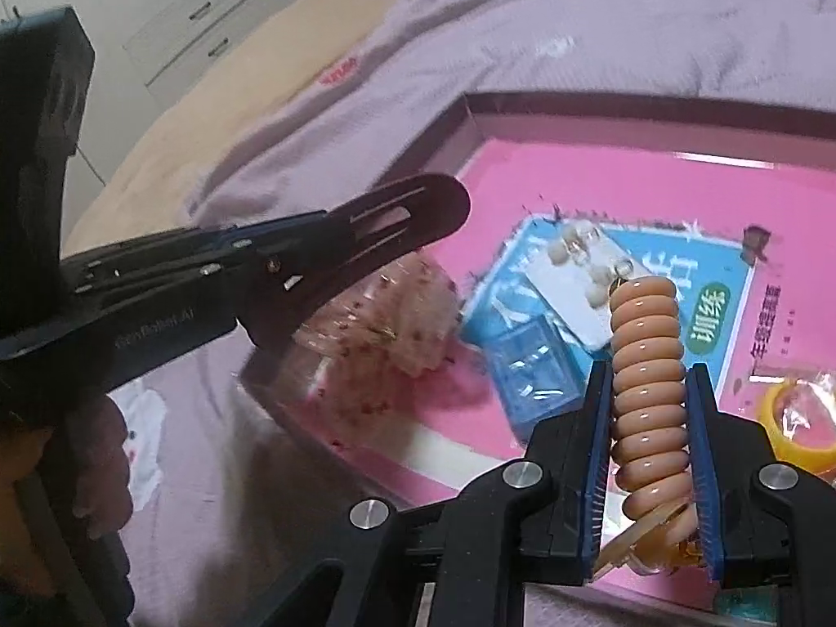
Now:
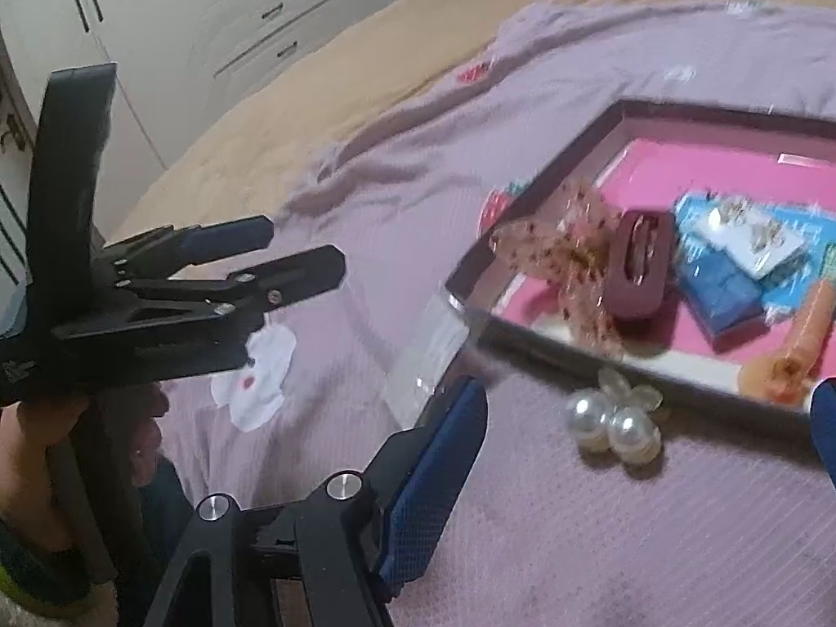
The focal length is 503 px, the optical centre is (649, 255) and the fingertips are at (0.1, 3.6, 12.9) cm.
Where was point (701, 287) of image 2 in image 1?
[506, 376]
